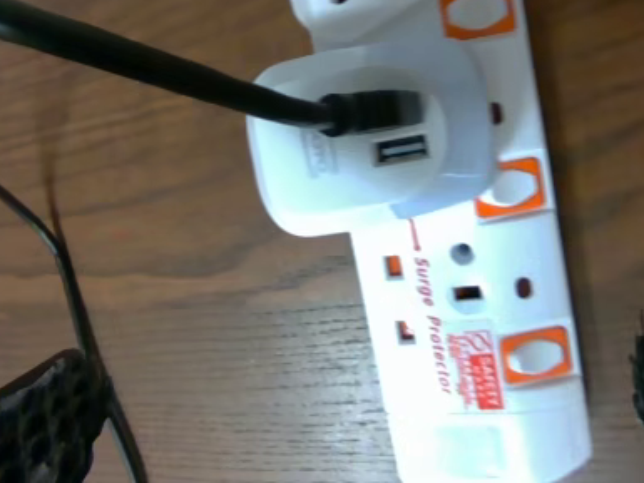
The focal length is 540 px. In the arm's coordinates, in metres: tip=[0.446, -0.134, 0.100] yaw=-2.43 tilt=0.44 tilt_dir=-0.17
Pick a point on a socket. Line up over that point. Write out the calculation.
Socket: pixel (462, 298)
Going straight down, the gripper lands at: (424, 266)
Error right in the image ≈ 0.012 m
Error up in the image ≈ -0.010 m
Image right, in the arm's axes = (cos(yaw), sin(yaw)) = (cos(-2.43), sin(-2.43)) = (-0.757, -0.653)
Image up, in the arm's axes = (-sin(yaw), cos(yaw)) = (0.653, -0.757)
Move = error right * image right + error up * image up = 0.012 * (-0.757, -0.653) + (-0.010) * (0.653, -0.757) = (-0.016, 0.000) m
Target = tip + move = (0.446, -0.134) + (-0.016, 0.000) = (0.430, -0.134) m
Length of the move = sqrt((-0.016)^2 + 0.000^2) = 0.016 m
Already lined up (within 0.02 m)? 0.016 < 0.02, so yes
